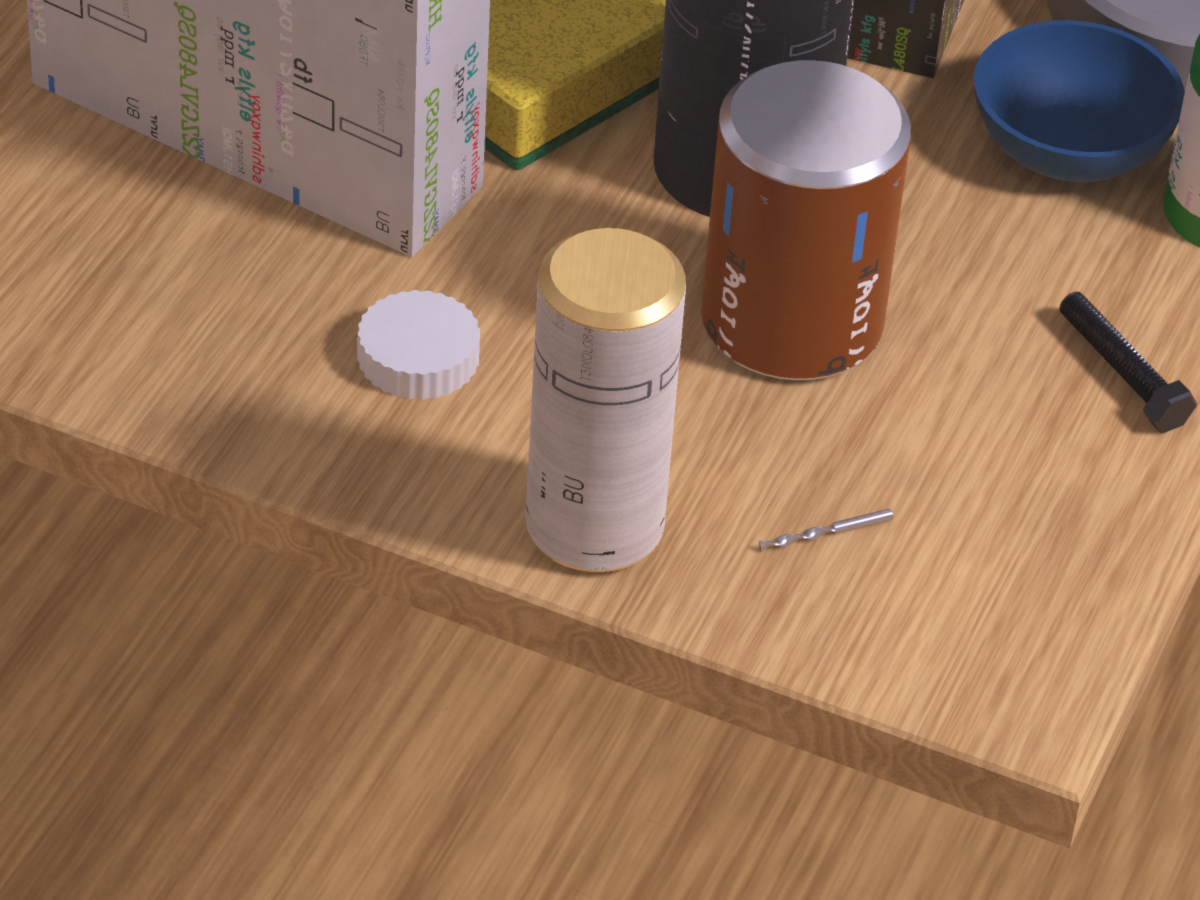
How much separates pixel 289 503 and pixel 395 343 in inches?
3.38

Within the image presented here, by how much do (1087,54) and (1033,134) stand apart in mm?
45

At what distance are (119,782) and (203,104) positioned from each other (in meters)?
0.891

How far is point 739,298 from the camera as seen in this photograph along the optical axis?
60.79 inches

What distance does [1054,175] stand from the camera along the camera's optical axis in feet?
5.386

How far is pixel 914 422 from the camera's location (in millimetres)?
1555

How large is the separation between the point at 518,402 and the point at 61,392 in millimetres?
179

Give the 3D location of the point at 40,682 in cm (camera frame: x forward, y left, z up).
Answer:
(248.3, 35.3, -14.6)

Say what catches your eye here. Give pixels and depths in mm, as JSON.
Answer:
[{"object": "cap", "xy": [418, 344], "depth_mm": 1552}, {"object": "bowl", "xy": [1077, 99], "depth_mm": 1691}]

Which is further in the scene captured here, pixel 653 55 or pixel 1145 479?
pixel 653 55

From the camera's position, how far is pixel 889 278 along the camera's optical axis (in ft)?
5.112

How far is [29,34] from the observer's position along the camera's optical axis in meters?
1.653

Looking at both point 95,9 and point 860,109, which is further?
point 95,9

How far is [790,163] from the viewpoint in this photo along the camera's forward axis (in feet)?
4.898

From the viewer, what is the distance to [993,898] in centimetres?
239.9

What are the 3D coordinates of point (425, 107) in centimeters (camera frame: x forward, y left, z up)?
(155.8, 6.9, 13.5)

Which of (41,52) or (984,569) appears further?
(41,52)

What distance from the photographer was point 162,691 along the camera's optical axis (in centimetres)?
248.2
